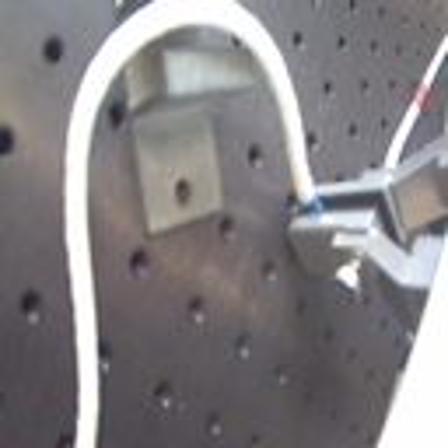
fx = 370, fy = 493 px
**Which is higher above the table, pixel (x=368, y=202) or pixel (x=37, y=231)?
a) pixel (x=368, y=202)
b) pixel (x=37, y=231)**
a) pixel (x=368, y=202)

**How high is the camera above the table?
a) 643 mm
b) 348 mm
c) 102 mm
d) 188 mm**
c) 102 mm

